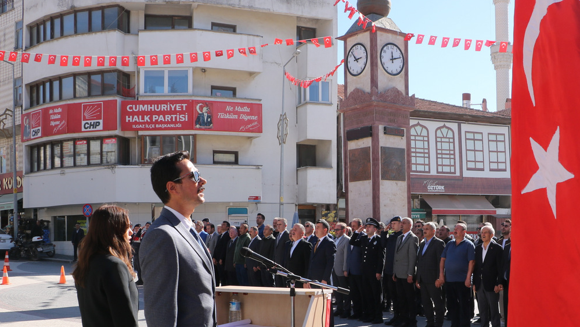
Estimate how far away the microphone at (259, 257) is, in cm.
379.7
